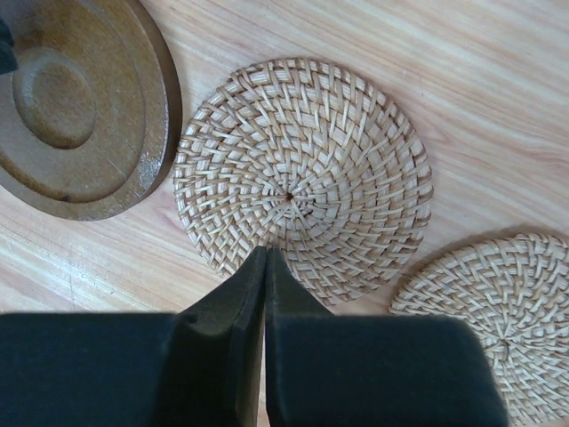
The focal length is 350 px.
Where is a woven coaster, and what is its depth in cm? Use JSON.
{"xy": [299, 160], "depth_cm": 13.6}
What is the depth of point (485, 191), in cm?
13.0
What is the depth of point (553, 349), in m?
0.143
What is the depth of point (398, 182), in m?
0.130
